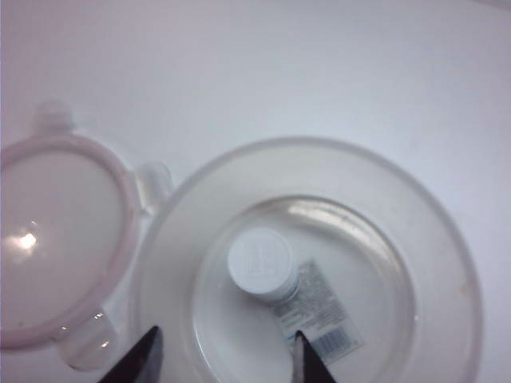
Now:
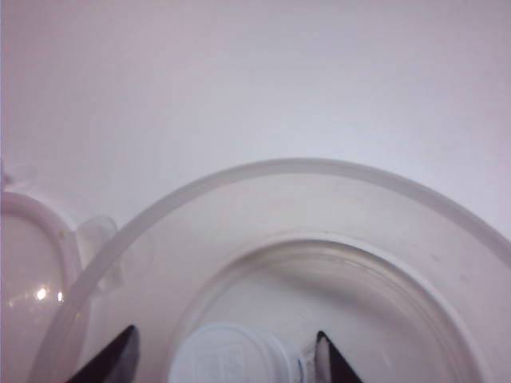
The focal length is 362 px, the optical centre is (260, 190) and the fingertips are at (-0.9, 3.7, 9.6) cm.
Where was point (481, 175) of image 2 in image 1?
[437, 161]
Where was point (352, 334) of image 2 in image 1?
[332, 260]
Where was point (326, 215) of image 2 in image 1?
[322, 179]
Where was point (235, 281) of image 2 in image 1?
[253, 219]
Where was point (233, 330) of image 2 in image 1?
[270, 232]
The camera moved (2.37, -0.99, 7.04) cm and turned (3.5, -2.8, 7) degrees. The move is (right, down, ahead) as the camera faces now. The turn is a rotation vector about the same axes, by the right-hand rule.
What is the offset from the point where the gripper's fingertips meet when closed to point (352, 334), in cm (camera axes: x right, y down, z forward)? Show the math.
Same point in image 1: (332, 260)
Lens distortion: small
Corrected for the turn = (332, 260) rotated by (-3.5, 2.8, -7) degrees = (361, 273)
Shift in y = 273 − 334 = -61 px
Pixels from centre = 273 − 190 = 83 px
Depth = (focal length × move down − pixels from centre × move ahead) / shift = (362 × (-0.99) − 83 × 7.04) / (-61) = (-358.38 − 584.32) / (-61) = -942.7 / (-61) = 15.5 cm
Right of the camera = (x − centre x) × depth / focal length = (352 − 260) × 15.5 / 362 = 3.9 cm
Down from the camera = (y − centre y) × depth / focal length = (334 − 190) × 15.5 / 362 = 6.2 cm
Offset = (right, down, depth) − fingertips = (3.9, 6.2, 15.5) − (-0.9, 3.7, 9.6) = (4.8, 2.5, 5.9) cm
Is that point where the fingertips would close? no
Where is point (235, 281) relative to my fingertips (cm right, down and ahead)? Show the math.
Same point in image 1: (253, 219)
Lens distortion: small
Corrected for the turn = (253, 219) rotated by (-3.5, 2.8, -7) degrees = (276, 241)
Shift in x = 276 − 235 = 41 px
Pixels from centre = 276 − 260 = 16 px
Depth = (focal length × move right − pixels from centre × move ahead) / shift = (362 × 2.37 − 16 × 7.04) / 41 = (857.94 − 112.64) / 41 = 745.3 / 41 = 18.2 cm
Right of the camera = (x − centre x) × depth / focal length = (235 − 260) × 18.2 / 362 = -1.3 cm
Down from the camera = (y − centre y) × depth / focal length = (281 − 190) × 18.2 / 362 = 4.6 cm
Offset = (right, down, depth) − fingertips = (-1.3, 4.6, 18.2) − (-0.9, 3.7, 9.6) = (-0.4, 0.9, 8.6) cm
Is that point where the fingertips would close? no
